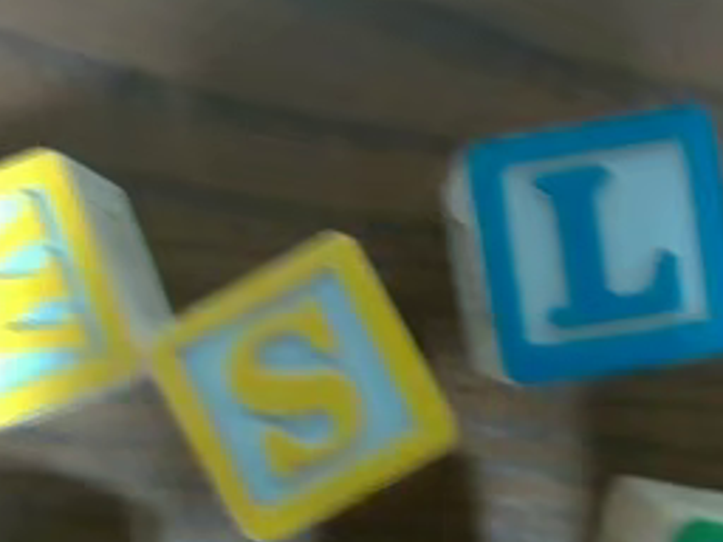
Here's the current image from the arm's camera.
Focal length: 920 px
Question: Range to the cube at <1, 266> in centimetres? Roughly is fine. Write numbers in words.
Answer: Twelve centimetres.

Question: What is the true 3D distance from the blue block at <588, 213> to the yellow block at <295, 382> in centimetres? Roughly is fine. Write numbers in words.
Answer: Four centimetres.

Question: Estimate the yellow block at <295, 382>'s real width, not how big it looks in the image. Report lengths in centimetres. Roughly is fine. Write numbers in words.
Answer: Three centimetres.

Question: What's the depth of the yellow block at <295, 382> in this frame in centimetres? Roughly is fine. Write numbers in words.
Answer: Eleven centimetres.

